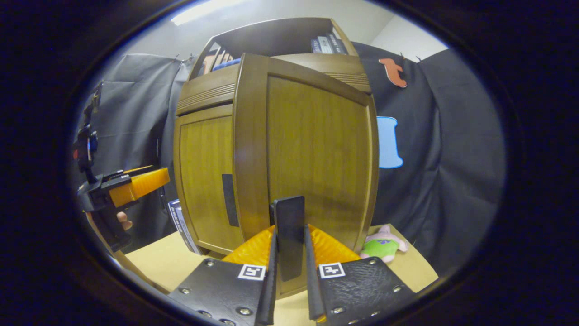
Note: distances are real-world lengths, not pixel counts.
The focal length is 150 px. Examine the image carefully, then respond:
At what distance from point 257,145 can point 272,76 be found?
107mm

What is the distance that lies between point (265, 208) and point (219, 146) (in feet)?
0.80

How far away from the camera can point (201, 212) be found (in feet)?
1.16

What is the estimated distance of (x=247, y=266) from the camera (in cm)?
7.1

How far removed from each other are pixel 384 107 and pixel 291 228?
0.79m

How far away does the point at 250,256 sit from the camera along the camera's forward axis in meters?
0.09

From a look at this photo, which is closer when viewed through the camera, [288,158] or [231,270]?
[231,270]

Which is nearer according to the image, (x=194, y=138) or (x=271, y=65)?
(x=271, y=65)

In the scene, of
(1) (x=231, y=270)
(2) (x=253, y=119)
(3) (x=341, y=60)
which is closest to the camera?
(1) (x=231, y=270)

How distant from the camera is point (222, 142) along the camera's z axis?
32.1cm

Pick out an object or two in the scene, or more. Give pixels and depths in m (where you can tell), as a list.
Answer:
- table (158, 262)
- plush toy (384, 244): 0.357 m
- dark handle (229, 198): 0.308 m

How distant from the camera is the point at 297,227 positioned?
148 millimetres

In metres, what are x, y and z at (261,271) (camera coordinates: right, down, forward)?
(-0.018, 0.074, 0.066)

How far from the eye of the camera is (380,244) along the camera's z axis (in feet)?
1.20

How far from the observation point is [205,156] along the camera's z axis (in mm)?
334

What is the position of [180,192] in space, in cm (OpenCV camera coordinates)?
(-34.7, 9.2, 35.6)

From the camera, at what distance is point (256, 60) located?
0.14m

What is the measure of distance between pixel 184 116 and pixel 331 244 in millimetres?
476
